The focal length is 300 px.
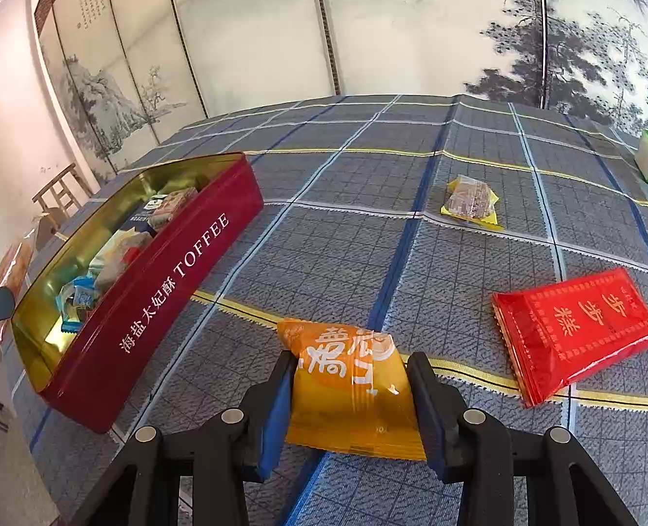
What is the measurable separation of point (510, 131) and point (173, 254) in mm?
393

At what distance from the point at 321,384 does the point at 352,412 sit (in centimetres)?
1.4

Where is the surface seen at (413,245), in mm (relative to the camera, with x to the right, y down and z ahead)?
(56, -11, 182)

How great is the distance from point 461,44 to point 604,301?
62.8 centimetres

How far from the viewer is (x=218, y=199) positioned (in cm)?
20.9

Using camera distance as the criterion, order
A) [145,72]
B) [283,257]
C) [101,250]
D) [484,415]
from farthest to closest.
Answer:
[145,72] → [101,250] → [283,257] → [484,415]

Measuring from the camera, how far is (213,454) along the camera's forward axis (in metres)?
0.061

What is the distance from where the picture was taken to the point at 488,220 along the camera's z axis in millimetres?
170

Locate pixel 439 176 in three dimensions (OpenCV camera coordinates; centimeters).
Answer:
(9.8, -7.6, 23.7)

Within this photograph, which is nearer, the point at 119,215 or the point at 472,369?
the point at 472,369

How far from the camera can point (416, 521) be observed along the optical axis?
0.077m

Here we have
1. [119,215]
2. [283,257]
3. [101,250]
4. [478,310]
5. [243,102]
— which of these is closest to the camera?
[478,310]

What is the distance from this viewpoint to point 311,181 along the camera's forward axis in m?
0.276

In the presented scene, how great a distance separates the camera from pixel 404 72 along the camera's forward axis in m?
0.580

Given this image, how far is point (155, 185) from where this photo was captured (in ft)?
1.029

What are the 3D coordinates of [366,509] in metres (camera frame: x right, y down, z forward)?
(0.014, 0.094, 0.085)

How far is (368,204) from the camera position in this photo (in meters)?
0.230

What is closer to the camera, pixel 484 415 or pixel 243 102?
pixel 484 415

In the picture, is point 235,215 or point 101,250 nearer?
point 235,215

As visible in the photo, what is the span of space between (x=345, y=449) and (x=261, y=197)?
0.214 meters

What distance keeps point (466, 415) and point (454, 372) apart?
54mm

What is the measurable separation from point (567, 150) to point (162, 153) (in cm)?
72.1

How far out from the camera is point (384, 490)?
0.090 meters
